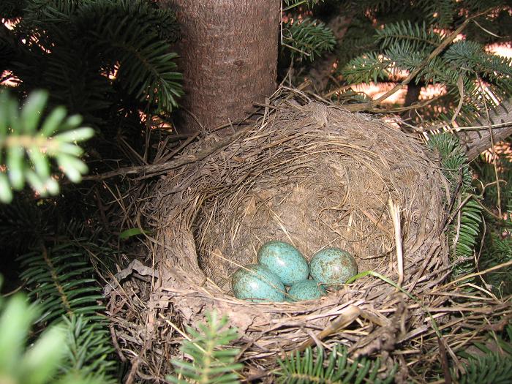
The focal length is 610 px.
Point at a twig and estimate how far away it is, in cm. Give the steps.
Pixel: (172, 163)
Edges: (84, 179), (251, 128)
Apparent size = √((251 - 84)² + (179 - 128)²) = 175 px
True size ≈ 8.9 cm
Depth = focal length × true size / apparent size = 610 × 8.9 / 175 = 31.0 cm
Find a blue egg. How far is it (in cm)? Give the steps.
Pixel: (257, 284)
Edges: (232, 278), (284, 291)
Apparent size = √((284 - 232)² + (291 - 278)²) = 54 px
True size ≈ 2.8 cm
Depth = focal length × true size / apparent size = 610 × 2.8 / 54 = 31.6 cm
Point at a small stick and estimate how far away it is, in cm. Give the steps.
Pixel: (397, 240)
Edges: (390, 197), (401, 286)
Apparent size = √((401 - 390)² + (286 - 197)²) = 90 px
True size ≈ 4.1 cm
Depth = focal length × true size / apparent size = 610 × 4.1 / 90 = 27.8 cm
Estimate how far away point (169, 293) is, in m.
0.273
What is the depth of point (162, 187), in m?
0.316
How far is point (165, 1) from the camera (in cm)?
28.3
